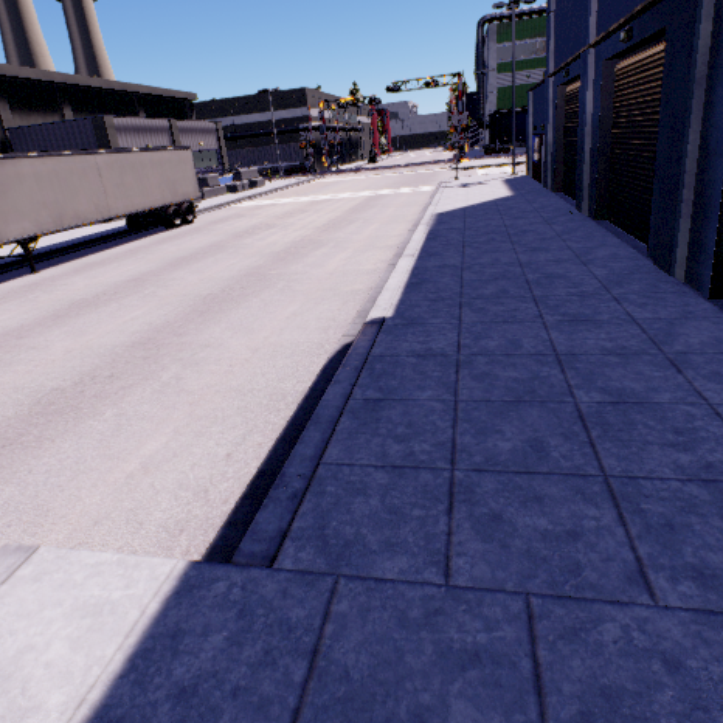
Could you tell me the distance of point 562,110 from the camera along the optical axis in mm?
20674

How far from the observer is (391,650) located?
10.2 ft

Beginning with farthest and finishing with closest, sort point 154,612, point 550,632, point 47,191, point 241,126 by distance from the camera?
point 241,126, point 47,191, point 154,612, point 550,632

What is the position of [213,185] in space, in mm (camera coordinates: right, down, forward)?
(-12453, -14922, 40260)

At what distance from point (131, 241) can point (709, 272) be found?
22.2 m

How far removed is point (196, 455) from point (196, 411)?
106cm

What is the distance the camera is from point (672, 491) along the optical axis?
405cm

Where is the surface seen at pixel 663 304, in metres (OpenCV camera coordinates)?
(4.70, -0.92, 7.73)

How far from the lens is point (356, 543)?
3.88 metres

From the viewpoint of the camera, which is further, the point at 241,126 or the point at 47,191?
the point at 241,126

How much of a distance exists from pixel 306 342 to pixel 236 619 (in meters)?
5.51

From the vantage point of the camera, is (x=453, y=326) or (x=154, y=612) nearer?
(x=154, y=612)

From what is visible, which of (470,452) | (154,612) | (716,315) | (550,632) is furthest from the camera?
(716,315)

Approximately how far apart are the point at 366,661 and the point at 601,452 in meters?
2.77

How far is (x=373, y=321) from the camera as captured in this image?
8.25 metres

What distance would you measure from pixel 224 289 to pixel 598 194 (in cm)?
1142

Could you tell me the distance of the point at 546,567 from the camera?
3.52 metres

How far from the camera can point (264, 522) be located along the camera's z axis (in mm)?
4151

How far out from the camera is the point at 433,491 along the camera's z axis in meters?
4.33

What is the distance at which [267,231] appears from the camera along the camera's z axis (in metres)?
20.9

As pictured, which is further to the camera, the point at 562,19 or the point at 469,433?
the point at 562,19

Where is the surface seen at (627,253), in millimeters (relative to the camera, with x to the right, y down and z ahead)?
(5820, -2408, 10736)

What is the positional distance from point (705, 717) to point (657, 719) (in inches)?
9.0
